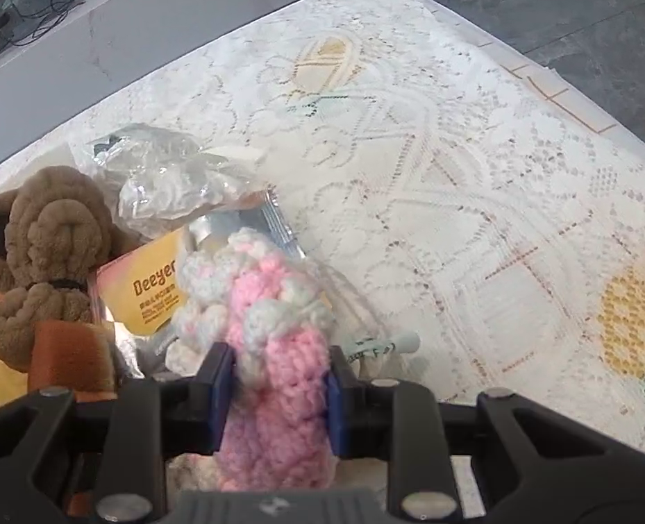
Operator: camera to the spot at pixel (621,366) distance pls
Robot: 19.5 centimeters
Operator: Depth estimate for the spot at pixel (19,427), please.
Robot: 7.5 centimeters
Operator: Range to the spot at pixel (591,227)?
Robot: 24.4 centimeters
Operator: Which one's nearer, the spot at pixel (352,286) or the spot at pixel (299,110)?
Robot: the spot at pixel (352,286)
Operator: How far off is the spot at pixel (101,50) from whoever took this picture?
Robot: 154.2 centimeters
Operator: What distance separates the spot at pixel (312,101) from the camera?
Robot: 39.9 centimeters
